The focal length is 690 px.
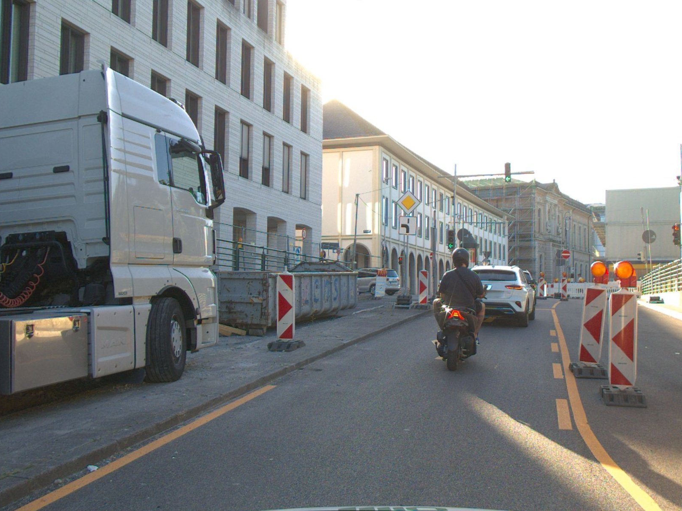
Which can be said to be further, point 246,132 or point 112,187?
point 246,132

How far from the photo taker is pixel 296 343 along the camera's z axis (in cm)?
1127

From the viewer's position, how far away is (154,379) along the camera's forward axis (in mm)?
8024

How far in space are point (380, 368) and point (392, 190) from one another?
47185 mm

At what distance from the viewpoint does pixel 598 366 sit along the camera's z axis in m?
9.62

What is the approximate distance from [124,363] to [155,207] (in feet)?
5.90

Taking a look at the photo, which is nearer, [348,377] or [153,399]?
[153,399]

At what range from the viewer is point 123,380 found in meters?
7.61

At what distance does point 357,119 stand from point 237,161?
2976 centimetres

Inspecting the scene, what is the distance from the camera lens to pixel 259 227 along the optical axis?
3400 centimetres

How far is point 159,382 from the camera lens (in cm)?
818

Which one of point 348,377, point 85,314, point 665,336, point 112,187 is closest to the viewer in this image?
point 85,314

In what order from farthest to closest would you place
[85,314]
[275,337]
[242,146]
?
[242,146]
[275,337]
[85,314]

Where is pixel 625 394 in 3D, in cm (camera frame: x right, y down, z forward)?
(384, 179, 920)

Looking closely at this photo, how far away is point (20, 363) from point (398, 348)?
7.45 metres

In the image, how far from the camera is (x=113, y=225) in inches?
283

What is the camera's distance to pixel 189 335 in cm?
883

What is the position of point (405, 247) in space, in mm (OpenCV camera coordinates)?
(5582, -652, 59896)

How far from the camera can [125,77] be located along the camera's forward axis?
7.95 meters

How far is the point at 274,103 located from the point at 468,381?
29113 mm

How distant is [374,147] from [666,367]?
146 feet

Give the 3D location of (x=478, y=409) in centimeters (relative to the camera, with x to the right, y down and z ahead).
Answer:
(143, 153, 714)
